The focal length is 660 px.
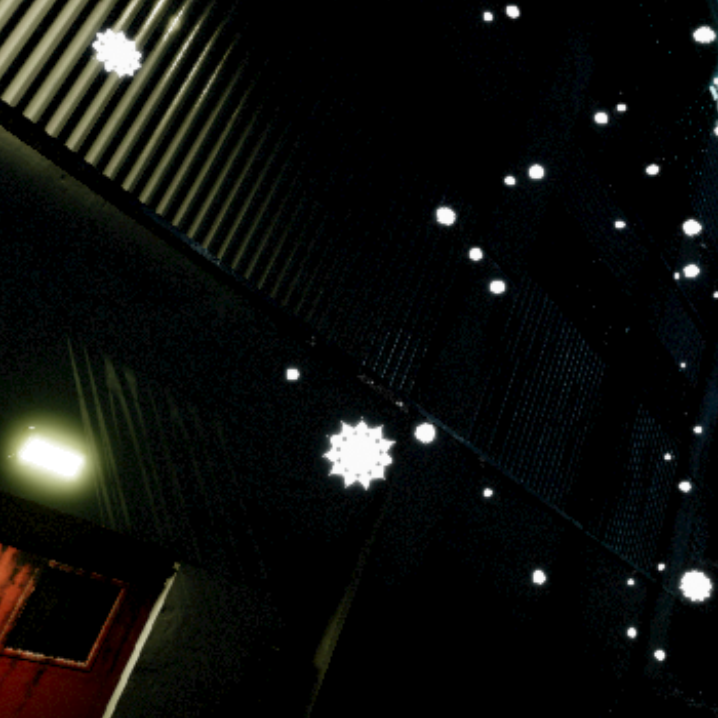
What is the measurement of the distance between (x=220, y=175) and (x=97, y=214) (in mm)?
1269

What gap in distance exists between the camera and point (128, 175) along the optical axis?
6052 mm

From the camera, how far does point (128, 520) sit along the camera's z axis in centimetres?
595

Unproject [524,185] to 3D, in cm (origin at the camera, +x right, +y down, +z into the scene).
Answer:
(245, -247, 950)

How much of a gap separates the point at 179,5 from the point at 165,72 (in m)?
0.66

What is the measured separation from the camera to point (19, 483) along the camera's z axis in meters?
5.42

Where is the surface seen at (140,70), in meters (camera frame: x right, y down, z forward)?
(-1.85, -2.48, 6.16)

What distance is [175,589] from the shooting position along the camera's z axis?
6202mm

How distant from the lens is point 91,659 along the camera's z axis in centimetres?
580

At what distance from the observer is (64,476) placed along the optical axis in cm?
552

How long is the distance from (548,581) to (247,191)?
7.59m

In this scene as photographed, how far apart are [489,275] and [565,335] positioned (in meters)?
2.42

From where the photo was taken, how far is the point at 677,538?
13.1 m

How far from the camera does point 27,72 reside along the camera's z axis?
220 inches

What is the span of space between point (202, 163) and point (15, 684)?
4769 millimetres

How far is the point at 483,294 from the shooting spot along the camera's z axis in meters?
8.87

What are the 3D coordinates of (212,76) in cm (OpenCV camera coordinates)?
(-133, -263, 660)
